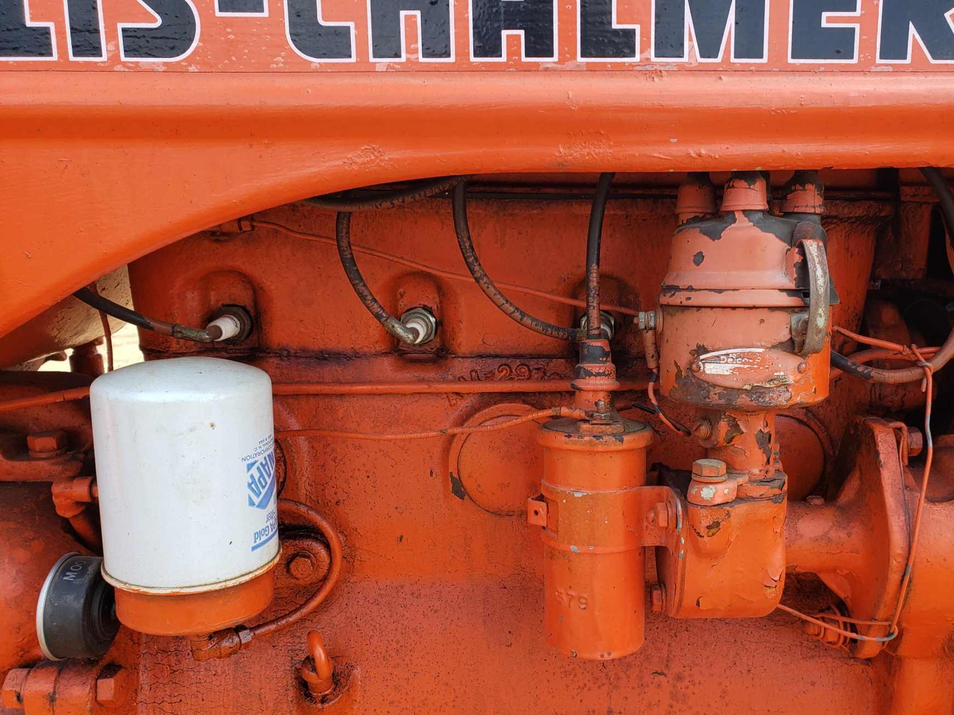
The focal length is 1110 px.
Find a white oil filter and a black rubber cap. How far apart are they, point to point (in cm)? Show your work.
White oil filter: pixel (184, 473), depth ≈ 63.0 cm
Black rubber cap: pixel (76, 610), depth ≈ 67.5 cm
Gap across the image ≈ 11.8 cm
Depth gap = 67.5 - 63.0 = 4.5 cm
Distance = √(gap across the image² + depth gap²) = √(11.8² + 4.5²) = 12.6 cm
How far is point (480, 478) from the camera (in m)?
0.754
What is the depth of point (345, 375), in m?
0.751
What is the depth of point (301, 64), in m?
0.575
